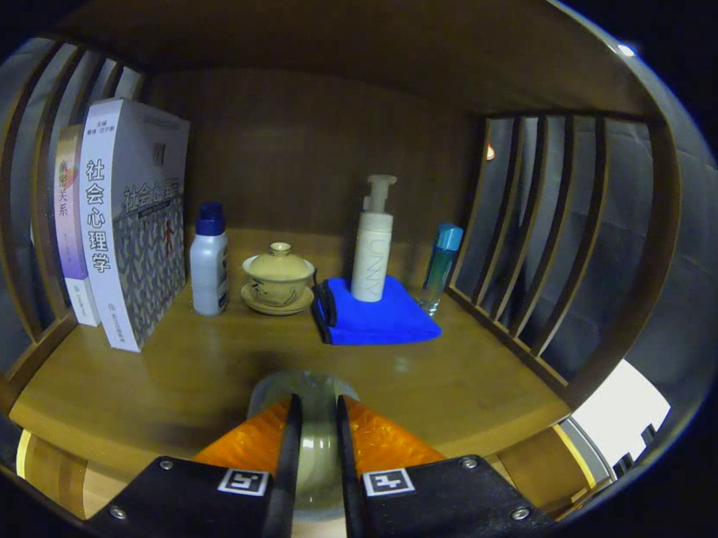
the wooden countertop at pixel (164, 380) depth from viewpoint:
0.172 m
the spot at (338, 349) depth from viewpoint:
0.271 m
the blue cap at pixel (210, 221) depth from viewpoint:
0.241 m
the saucer at pixel (289, 309) depth from viewpoint:
0.302 m
the blue cloth at pixel (376, 321) depth from viewpoint:
0.301 m
the pump bottle at pixel (372, 251) depth from viewpoint:
0.339 m
the spot at (197, 430) z-depth:
0.140 m
